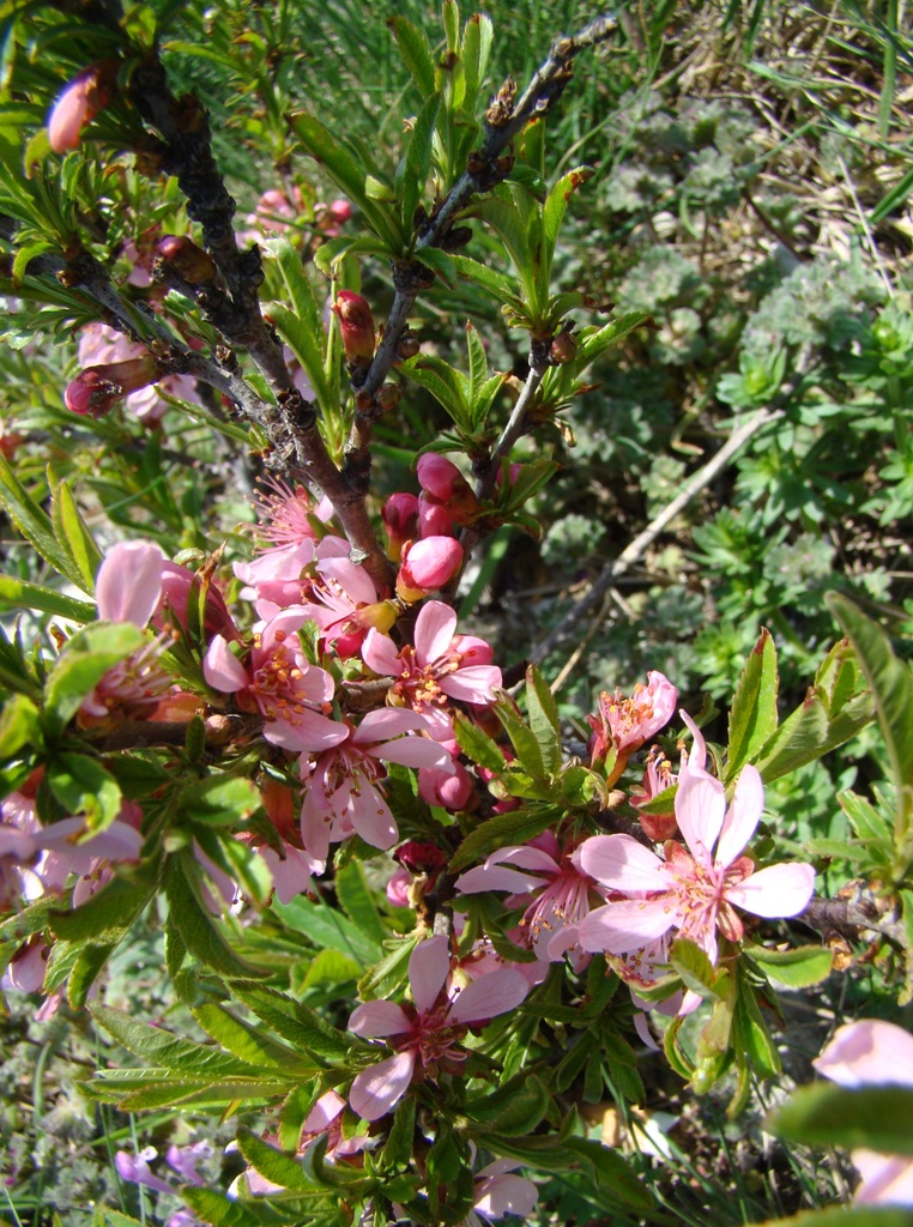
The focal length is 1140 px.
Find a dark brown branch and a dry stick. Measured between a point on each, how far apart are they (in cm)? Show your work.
Dark brown branch: pixel (449, 209), depth ≈ 13.2 cm
Dry stick: pixel (246, 313), depth ≈ 13.0 cm
Difference across the image ≈ 2.6 cm
Depth difference = 13.2 − 13.0 = 0.2 cm
Total distance = √(difference across the image² + depth difference²) = √(2.6² + 0.2²) = 2.6 cm
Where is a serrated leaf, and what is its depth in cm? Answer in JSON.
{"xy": [754, 706], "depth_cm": 12.7}
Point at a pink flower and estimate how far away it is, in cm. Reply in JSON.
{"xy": [691, 872], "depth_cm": 12.6}
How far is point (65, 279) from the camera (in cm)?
13.8
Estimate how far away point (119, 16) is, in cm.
10.8
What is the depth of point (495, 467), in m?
0.15
